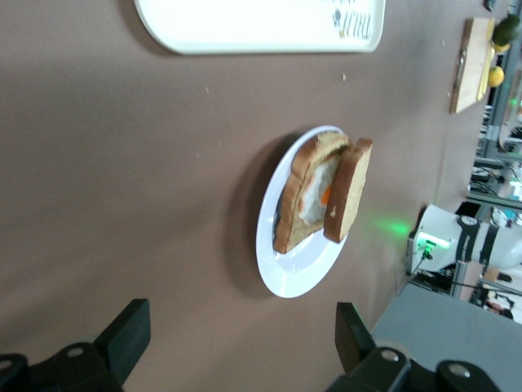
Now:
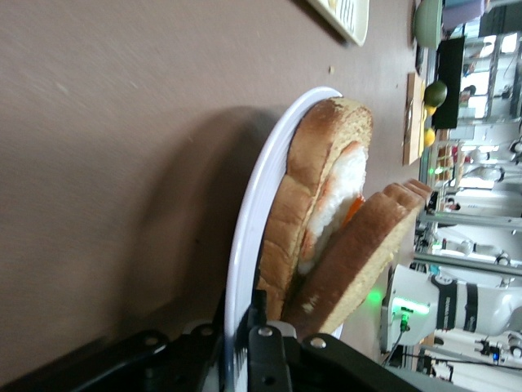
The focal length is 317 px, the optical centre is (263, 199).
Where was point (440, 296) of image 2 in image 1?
[461, 233]
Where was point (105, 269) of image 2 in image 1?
[212, 214]
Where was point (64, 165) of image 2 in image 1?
[199, 180]
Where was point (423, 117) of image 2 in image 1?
[489, 57]
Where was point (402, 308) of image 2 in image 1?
[427, 241]
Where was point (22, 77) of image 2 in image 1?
[188, 155]
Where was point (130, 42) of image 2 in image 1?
[219, 127]
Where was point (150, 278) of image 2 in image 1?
[228, 217]
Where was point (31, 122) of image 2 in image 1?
[191, 168]
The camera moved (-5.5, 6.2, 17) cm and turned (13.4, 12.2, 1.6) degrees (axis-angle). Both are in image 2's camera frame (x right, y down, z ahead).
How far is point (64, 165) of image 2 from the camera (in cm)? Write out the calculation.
Match in image 1: (199, 180)
Lens distortion: small
Without the rotation = (199, 180) rotated by (-13.4, -12.2, -1.6) degrees = (123, 259)
Shift in y = 259 - 165 = 94 px
Pixels from centre = 259 - 199 = 60 px
Depth = (focal length * move down - pixels from centre * move ahead) / shift = (317 * 6.2 - 60 * 17) / 94 = (1965.4 - 1020) / 94 = 945.4 / 94 = 10.1 cm
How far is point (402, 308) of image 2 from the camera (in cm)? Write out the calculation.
Match in image 1: (427, 241)
Lens distortion: small
Without the rotation = (427, 241) rotated by (-13.4, -12.2, -1.6) degrees = (357, 310)
Shift in x = 357 - 402 = -45 px
Pixels from centre = 357 - 263 = 94 px
Depth = (focal length * move right - pixels from centre * move ahead) / shift = (317 * (-5.5) - 94 * 17) / (-45) = (-1743.5 - 1598) / (-45) = -3341.5 / (-45) = 74.3 cm
